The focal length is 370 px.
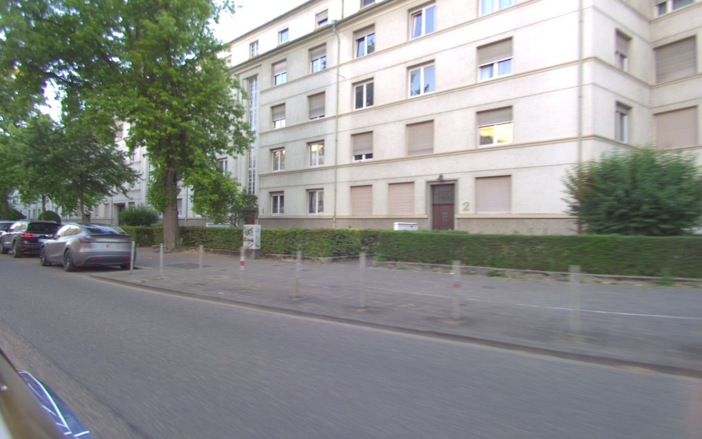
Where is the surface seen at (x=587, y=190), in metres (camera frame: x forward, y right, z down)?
(11.29, 7.16, -0.85)

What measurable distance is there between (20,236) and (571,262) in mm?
21468

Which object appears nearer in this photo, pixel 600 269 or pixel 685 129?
pixel 600 269

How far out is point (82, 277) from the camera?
1063 centimetres

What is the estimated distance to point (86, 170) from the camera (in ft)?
77.9

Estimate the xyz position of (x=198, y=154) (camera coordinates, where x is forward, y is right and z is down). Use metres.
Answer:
(16.12, -6.71, -2.76)

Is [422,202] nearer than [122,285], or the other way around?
[122,285]

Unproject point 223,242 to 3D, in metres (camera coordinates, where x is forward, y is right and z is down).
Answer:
(16.98, -5.89, 1.04)

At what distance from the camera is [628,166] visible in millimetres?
10044

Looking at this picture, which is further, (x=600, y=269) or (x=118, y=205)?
(x=118, y=205)

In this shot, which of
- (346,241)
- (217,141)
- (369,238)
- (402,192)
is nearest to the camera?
(346,241)

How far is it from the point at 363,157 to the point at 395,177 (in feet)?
8.85

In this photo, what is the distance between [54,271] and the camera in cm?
1200

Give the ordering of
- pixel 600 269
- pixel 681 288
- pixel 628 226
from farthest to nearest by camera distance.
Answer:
pixel 628 226, pixel 600 269, pixel 681 288

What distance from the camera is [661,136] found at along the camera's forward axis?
56.0 feet

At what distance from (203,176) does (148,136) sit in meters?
3.35

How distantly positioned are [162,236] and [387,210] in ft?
41.4

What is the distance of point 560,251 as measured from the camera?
9599 millimetres

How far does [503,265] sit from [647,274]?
10.5 feet

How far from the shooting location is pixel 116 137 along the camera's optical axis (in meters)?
15.0

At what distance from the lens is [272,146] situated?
86.0 ft

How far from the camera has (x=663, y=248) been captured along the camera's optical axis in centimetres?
882

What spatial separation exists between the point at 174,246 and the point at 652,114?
76.8ft
